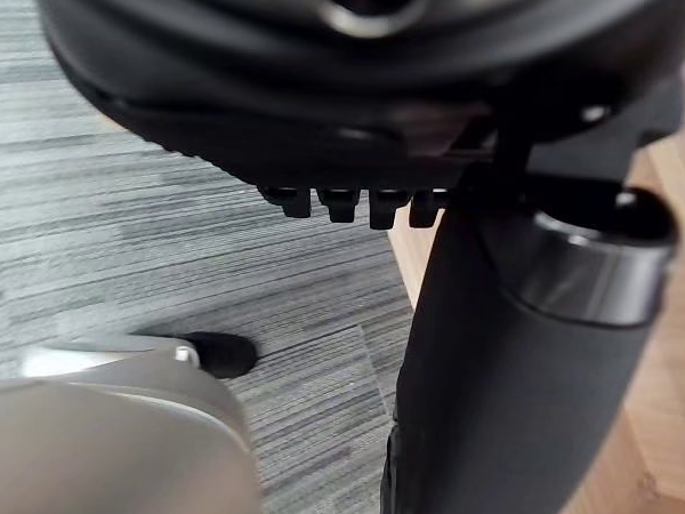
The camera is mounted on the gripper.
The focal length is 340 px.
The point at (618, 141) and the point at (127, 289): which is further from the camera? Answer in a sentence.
Measured from the camera, the farther of the point at (618, 141) and the point at (127, 289) is the point at (127, 289).

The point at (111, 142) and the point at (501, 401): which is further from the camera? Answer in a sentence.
Measured from the camera, the farther of the point at (111, 142) and the point at (501, 401) is the point at (111, 142).

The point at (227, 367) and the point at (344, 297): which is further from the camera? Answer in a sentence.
Measured from the camera, the farther of the point at (227, 367) and the point at (344, 297) is the point at (344, 297).

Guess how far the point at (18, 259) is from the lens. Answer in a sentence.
The estimated depth of the point at (18, 259) from the camera is 0.508 m.

